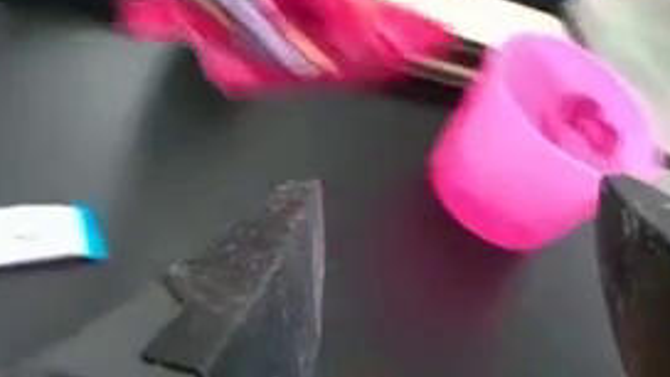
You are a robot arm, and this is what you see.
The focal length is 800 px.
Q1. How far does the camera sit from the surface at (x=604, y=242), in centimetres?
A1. I'd say 10.1 cm.

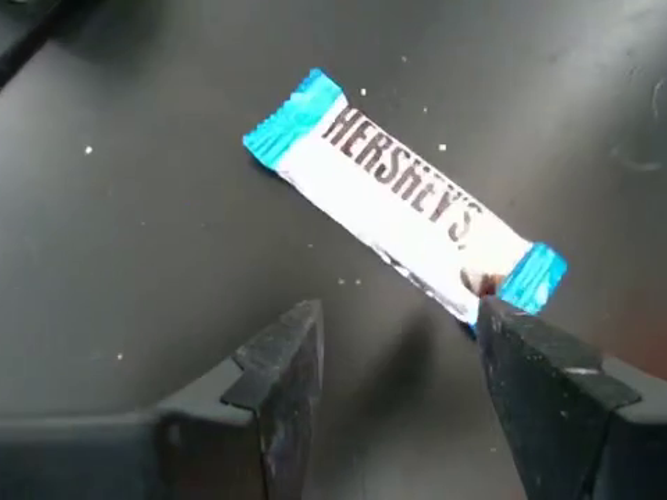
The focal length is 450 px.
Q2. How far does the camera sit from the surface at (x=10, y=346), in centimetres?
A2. I'd say 12.4 cm.

